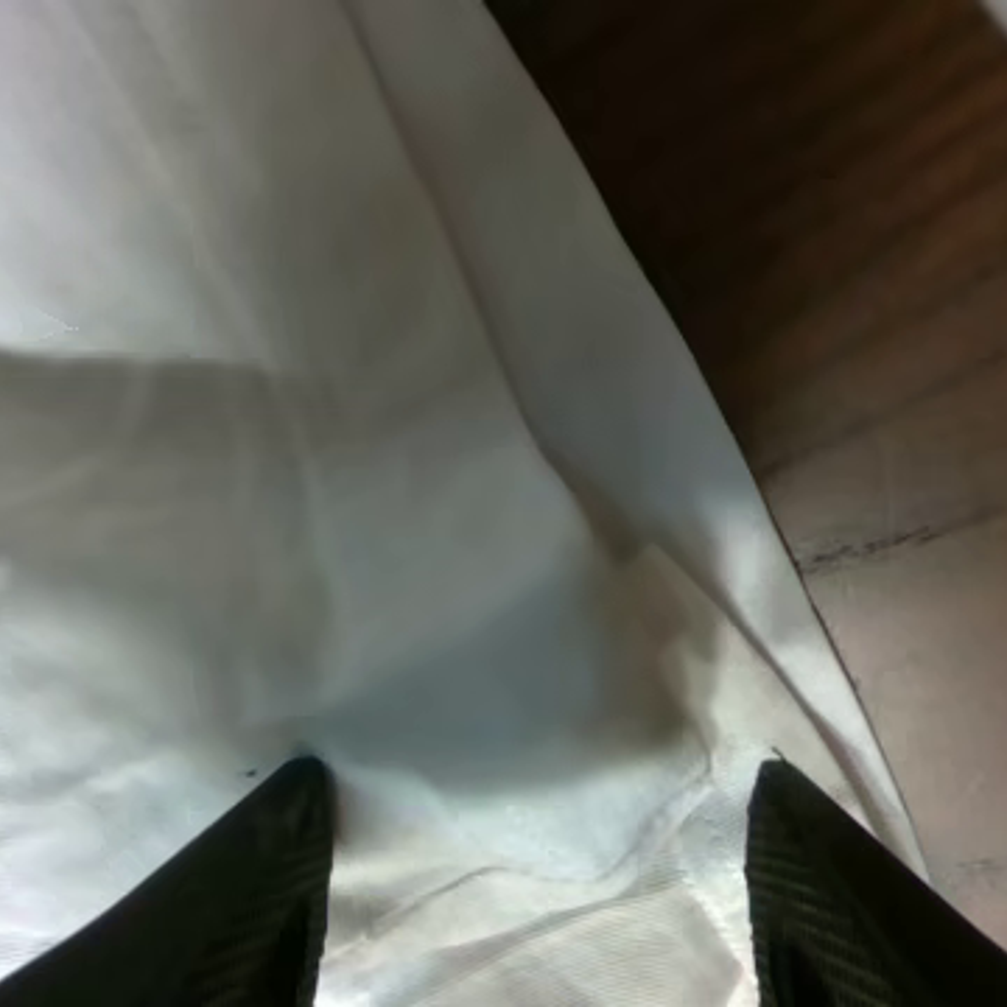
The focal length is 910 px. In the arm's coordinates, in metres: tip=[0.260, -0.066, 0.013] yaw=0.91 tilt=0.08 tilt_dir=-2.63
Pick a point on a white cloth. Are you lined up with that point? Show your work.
White cloth: pixel (130, 267)
Going straight down, the gripper lands at: (552, 701)
Offset right in the picture ≈ -0.048 m
Offset up in the picture ≈ 0.053 m
Picture right, in the arm's axes = (cos(yaw), sin(yaw)) = (cos(0.91), sin(0.91)) = (0.614, 0.790)
Picture up, in the arm's axes = (-sin(yaw), cos(yaw)) = (-0.790, 0.614)
Move = offset right × picture right + offset up × picture up = -0.048 × (0.614, 0.790) + 0.053 × (-0.790, 0.614) = (-0.071, -0.005) m
Goal = tip + move = (0.260, -0.066) + (-0.071, -0.005) = (0.189, -0.071) m
Length of the move = √((-0.071)² + (-0.005)²) = 0.071 m
Lined up (within 0.02 m)? 0.071 ≥ 0.02, so no
